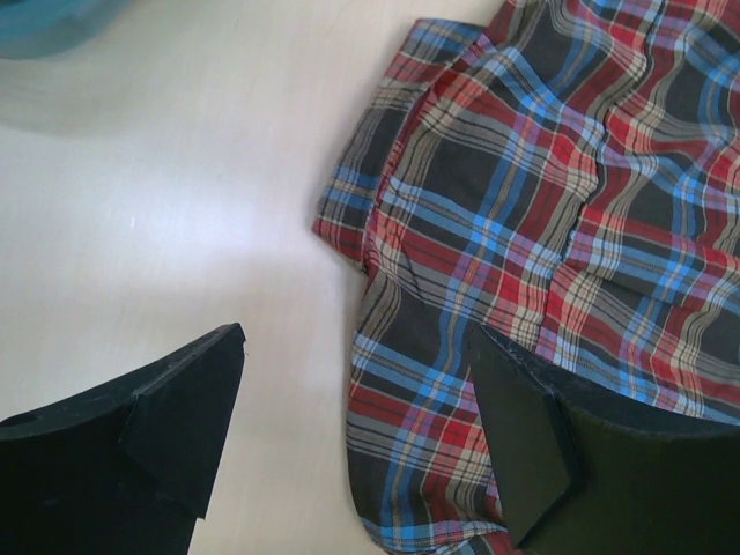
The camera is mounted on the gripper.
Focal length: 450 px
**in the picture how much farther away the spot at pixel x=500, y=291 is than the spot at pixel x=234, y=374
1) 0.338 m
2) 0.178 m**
2

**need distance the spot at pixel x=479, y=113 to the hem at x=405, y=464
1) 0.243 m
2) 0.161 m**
1

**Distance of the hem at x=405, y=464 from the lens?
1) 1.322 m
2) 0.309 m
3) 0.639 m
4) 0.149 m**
2

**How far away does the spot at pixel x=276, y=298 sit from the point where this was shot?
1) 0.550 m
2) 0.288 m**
2

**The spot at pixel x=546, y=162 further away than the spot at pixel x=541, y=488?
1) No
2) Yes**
2

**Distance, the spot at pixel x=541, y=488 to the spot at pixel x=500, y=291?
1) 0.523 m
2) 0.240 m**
2

